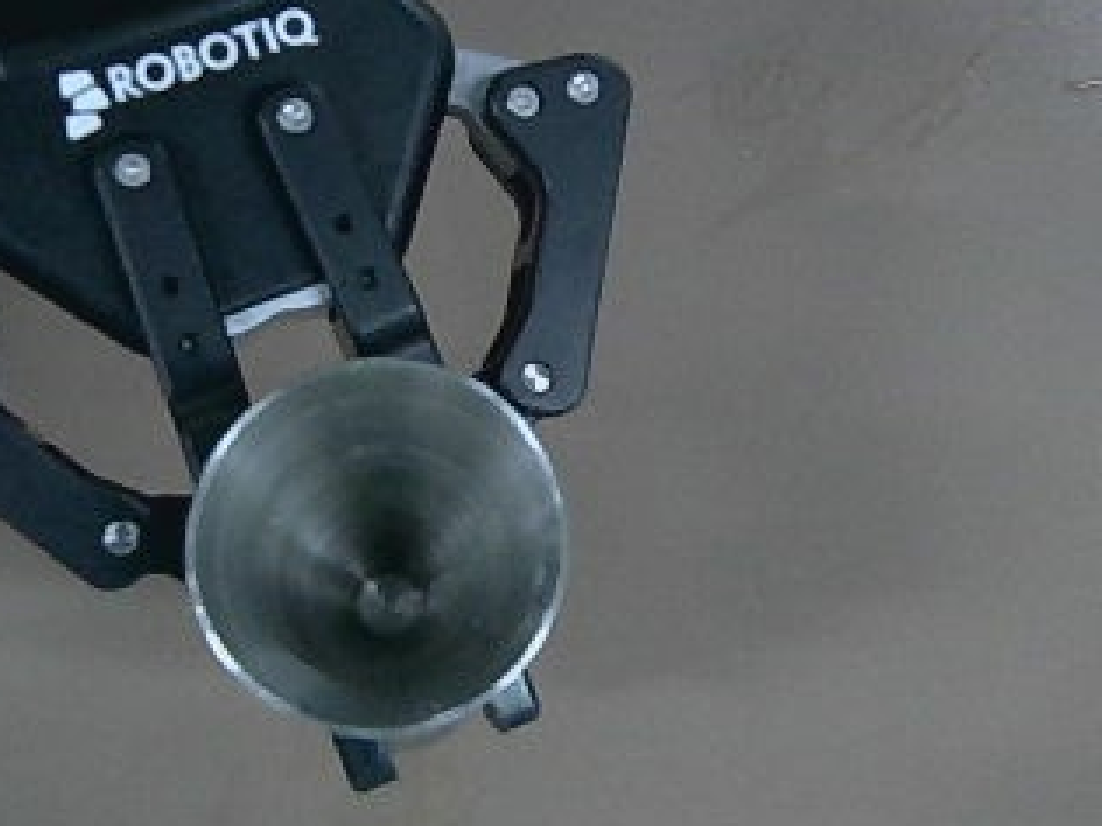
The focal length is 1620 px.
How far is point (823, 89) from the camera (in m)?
0.478
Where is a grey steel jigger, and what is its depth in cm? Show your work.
Position in the image: (376, 526)
Opposite edges: (376, 362), (376, 740)
Size in pixels = 740 − 362 = 378 px
Real size ≈ 4.3 cm
Distance = focal length × real size / size in pixels = 1620 × 4.3 / 378 = 18.4 cm
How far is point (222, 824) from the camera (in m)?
0.386
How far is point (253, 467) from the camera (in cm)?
18.7
